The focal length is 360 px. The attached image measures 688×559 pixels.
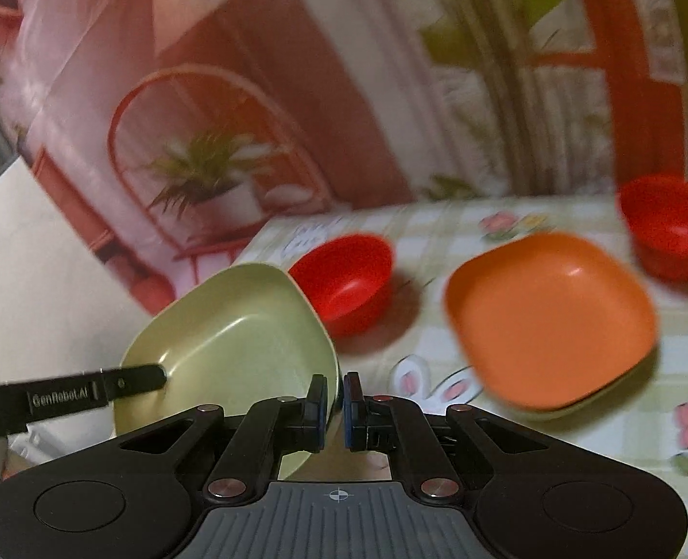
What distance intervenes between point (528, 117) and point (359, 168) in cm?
25.2

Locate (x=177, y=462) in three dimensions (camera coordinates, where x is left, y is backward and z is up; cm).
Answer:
(3.2, -5.8, -3.5)

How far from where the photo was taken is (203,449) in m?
0.07

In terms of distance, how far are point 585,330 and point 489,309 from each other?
8.3 cm

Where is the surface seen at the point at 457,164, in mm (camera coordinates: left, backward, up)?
(-151, -448, 154)

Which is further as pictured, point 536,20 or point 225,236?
point 225,236

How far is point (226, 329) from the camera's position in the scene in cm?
22.5

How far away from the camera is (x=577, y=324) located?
0.23 meters

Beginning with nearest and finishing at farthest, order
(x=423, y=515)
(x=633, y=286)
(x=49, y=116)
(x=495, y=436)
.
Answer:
(x=423, y=515) < (x=495, y=436) < (x=633, y=286) < (x=49, y=116)

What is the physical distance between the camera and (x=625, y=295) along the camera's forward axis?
215 mm

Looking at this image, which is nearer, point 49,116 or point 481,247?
point 481,247

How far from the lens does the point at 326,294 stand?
0.38 m

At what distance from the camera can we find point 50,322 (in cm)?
87.7

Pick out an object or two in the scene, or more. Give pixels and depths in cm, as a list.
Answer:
- green checked cloth [428,346]: 29.1 cm
- orange square plate [549,317]: 25.1 cm

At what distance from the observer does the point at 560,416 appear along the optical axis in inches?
7.76

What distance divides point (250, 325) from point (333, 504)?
0.582 ft

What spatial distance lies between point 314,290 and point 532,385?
0.767 feet

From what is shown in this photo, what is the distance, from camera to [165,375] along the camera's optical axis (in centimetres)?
20.9
